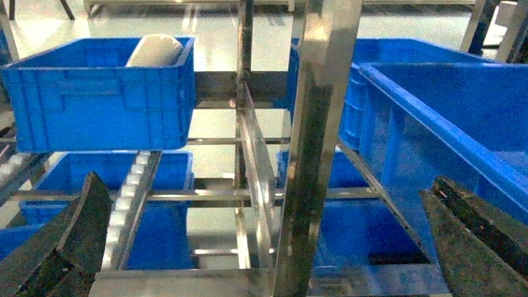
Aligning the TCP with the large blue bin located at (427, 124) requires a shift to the right.
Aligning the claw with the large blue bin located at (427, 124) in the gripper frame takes 0.208 m right and 0.163 m down.
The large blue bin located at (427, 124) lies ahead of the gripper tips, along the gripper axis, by 0.285 m.
